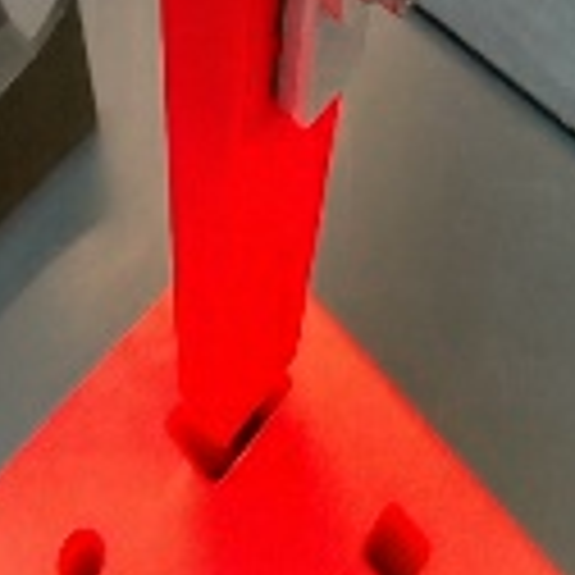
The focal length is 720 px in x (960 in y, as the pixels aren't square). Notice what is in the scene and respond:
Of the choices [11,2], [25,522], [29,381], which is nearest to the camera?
[25,522]

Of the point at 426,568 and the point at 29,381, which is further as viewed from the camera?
the point at 29,381

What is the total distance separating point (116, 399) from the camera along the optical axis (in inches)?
10.33

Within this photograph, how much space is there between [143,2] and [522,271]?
0.777 ft

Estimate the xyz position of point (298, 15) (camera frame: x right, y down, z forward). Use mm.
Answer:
(2, -37, 127)

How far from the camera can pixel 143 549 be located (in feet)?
0.80

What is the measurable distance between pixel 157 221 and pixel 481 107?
183mm

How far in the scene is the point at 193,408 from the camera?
0.794 feet

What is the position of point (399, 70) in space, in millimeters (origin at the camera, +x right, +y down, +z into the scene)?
(63, -92, 402)

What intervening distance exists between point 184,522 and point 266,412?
0.156ft

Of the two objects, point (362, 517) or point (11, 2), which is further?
point (11, 2)

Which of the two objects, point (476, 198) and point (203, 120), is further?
point (476, 198)

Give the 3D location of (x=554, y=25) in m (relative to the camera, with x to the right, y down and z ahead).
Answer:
(0.143, -0.106, 0.385)

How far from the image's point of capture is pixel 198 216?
6.73 inches

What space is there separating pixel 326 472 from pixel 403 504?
0.03 m

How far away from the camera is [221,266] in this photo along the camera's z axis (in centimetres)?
17.9

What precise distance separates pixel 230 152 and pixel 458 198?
9.59 inches

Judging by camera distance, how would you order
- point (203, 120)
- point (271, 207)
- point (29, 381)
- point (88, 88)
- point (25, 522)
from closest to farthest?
point (203, 120)
point (271, 207)
point (25, 522)
point (29, 381)
point (88, 88)

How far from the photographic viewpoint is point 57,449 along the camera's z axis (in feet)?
0.83

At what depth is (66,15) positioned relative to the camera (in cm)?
31.0

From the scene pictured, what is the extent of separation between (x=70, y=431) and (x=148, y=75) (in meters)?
0.18

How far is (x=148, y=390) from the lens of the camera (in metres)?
0.27

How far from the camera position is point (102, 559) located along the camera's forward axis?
0.832 feet
